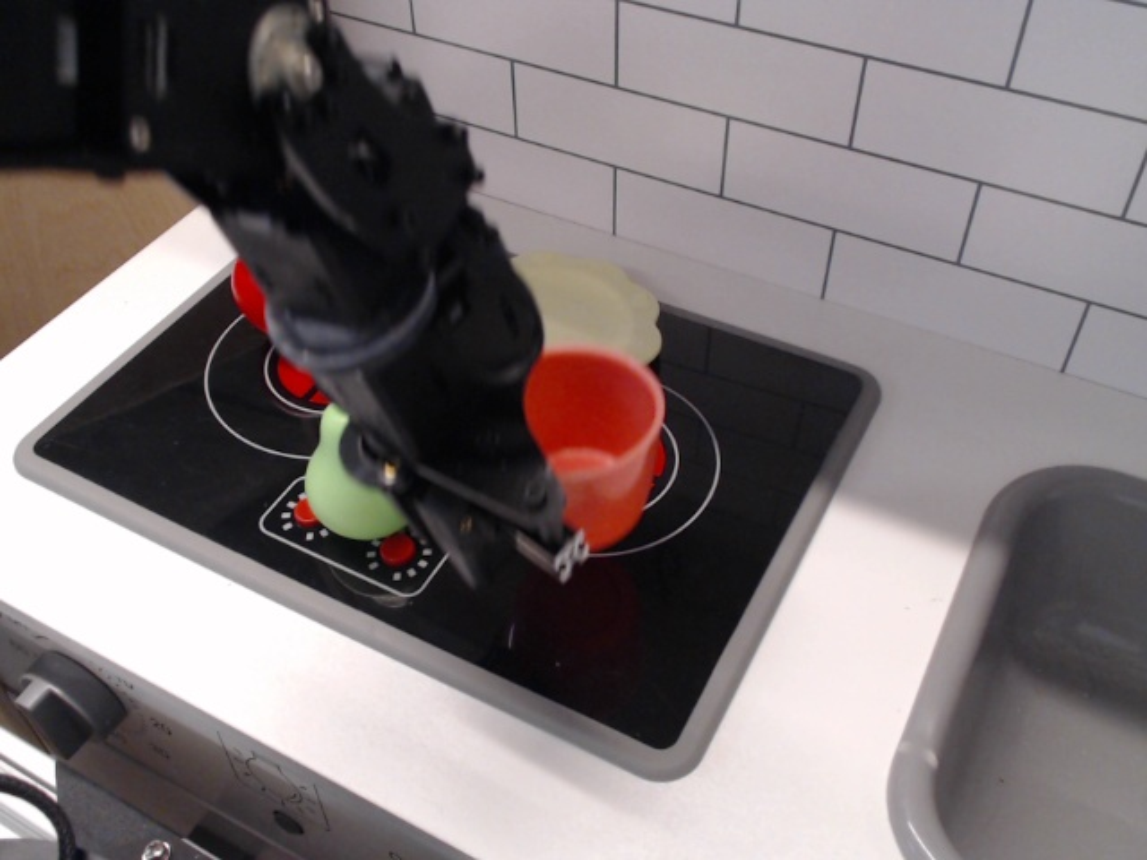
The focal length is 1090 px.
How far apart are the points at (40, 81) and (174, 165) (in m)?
0.023
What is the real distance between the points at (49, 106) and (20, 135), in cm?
0.6
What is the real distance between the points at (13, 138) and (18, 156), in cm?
0.3
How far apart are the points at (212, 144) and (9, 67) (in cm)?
3.3
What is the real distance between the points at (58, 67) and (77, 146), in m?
0.013
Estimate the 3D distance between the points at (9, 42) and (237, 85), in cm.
3.6
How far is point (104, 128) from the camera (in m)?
0.160
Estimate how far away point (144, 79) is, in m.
0.157
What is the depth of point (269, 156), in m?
0.185
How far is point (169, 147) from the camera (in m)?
0.164
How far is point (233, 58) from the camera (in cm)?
17.1
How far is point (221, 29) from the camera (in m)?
0.167
